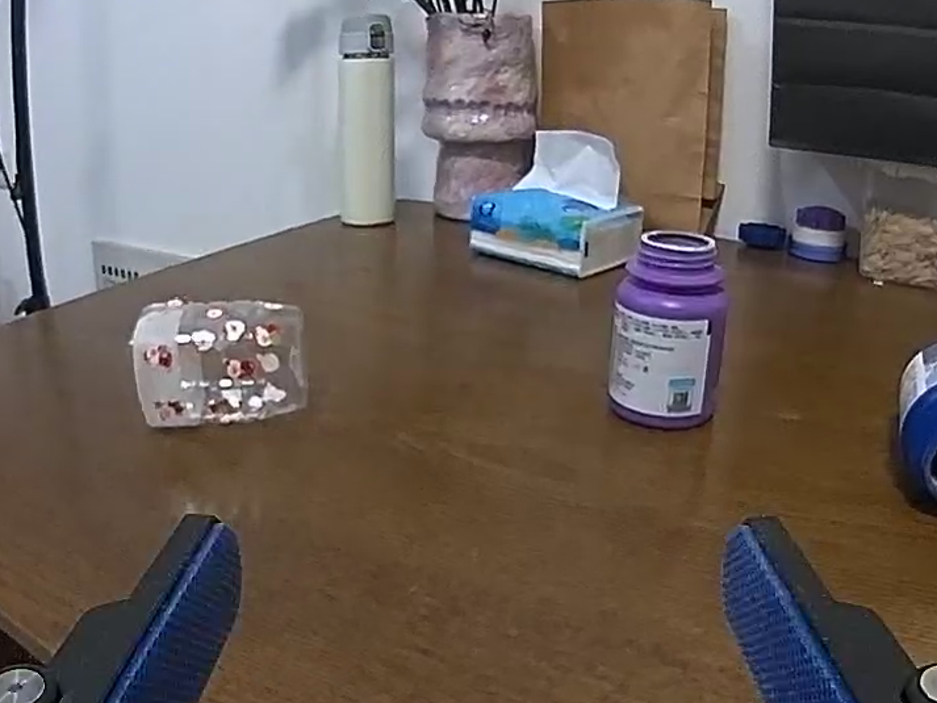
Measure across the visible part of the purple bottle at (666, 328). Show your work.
Actual span ≈ 5.9 cm
Endpoints: (614, 324), (724, 334)
Span in pixels = √((724 − 614)² + (334 − 324)²) = 110 px
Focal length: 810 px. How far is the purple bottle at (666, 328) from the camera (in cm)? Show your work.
Distance = focal length × actual span ÷ span in pixels = 810 × 5.9 ÷ 110 = 43.4 cm
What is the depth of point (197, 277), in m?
0.69
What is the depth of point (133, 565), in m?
0.30
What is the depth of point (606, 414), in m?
0.45
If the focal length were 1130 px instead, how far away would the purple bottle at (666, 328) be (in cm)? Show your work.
Distance = focal length × actual span ÷ span in pixels = 1130 × 5.9 ÷ 110 = 60.6 cm
